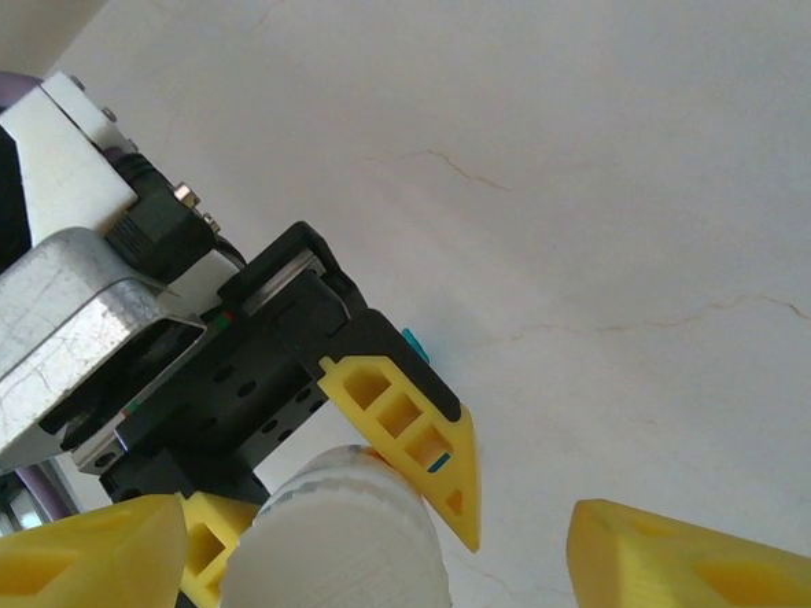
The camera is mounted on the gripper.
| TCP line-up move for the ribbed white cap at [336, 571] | 0.007 meters to the left; 0.007 meters down |
